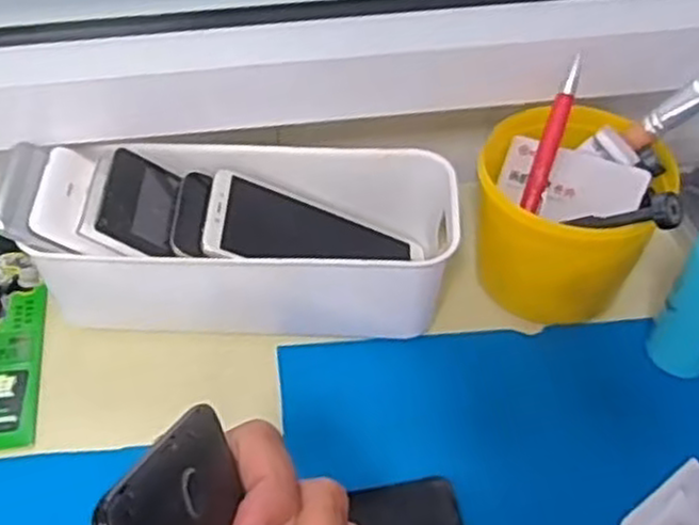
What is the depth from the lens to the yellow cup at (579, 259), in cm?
48.9
